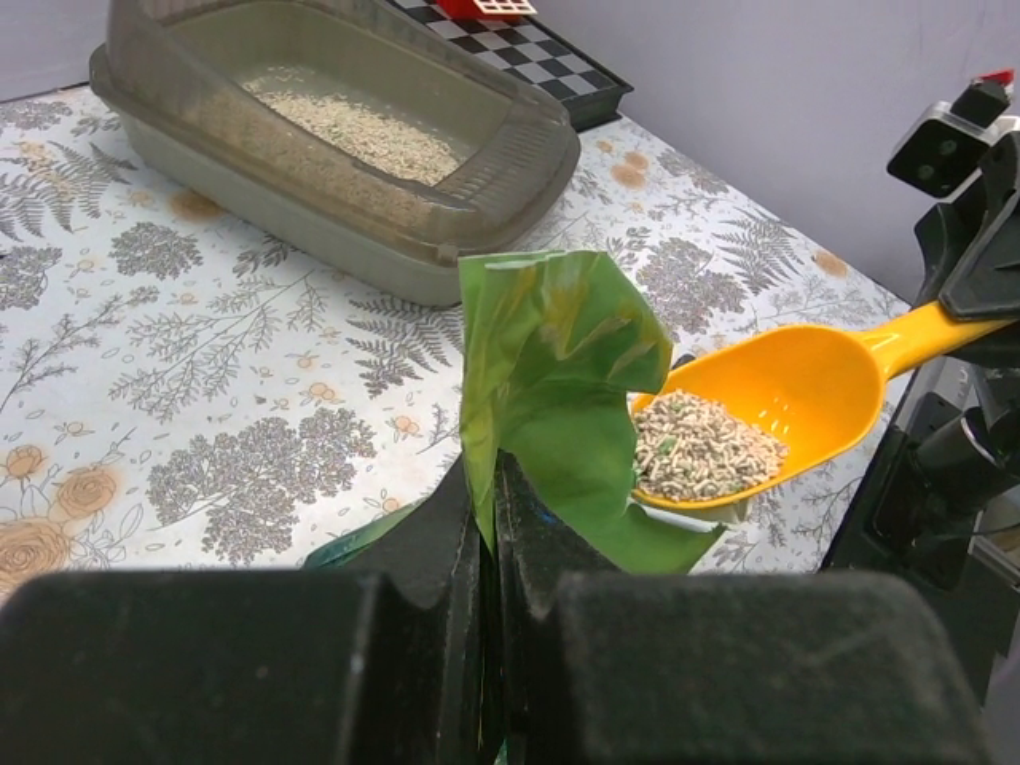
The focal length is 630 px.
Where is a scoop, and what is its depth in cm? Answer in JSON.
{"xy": [805, 383], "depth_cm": 27.2}
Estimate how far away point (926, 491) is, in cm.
48.9
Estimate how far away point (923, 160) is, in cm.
37.0
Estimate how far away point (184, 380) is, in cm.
39.4
